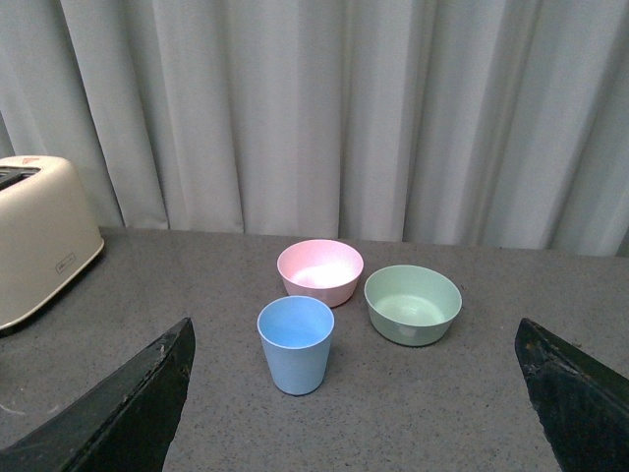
Input: Quick one: is the cup near (296,324) under 100 mm wide? True or false?
Output: true
Input: how long is the thing, the cup near (296,324)
Give it in mm.
Output: 102
Input: what depth is the cup near (296,324) at
Give it in mm.
Output: 437
